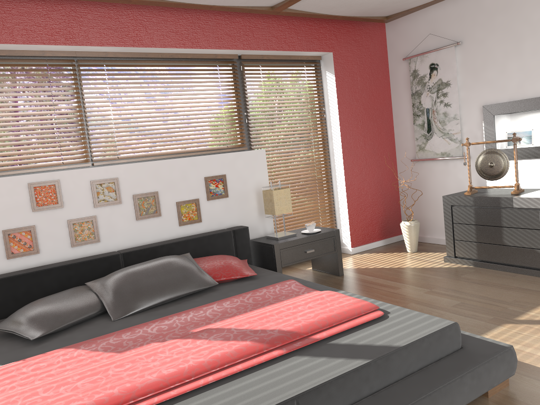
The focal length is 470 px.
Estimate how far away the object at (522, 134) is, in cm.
420.7
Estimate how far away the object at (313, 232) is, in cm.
416.0
